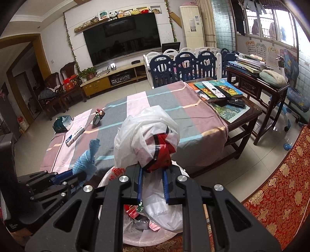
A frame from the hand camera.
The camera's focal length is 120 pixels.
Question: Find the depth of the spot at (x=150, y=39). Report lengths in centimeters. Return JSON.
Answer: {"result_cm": 223.6}

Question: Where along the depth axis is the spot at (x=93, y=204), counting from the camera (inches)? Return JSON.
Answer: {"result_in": 2.2}

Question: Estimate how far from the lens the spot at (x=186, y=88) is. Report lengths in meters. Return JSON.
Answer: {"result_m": 0.697}

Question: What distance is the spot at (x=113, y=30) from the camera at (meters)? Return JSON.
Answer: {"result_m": 1.909}

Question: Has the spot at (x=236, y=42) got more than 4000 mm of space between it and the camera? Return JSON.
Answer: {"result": false}

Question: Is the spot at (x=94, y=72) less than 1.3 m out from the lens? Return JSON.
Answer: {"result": false}

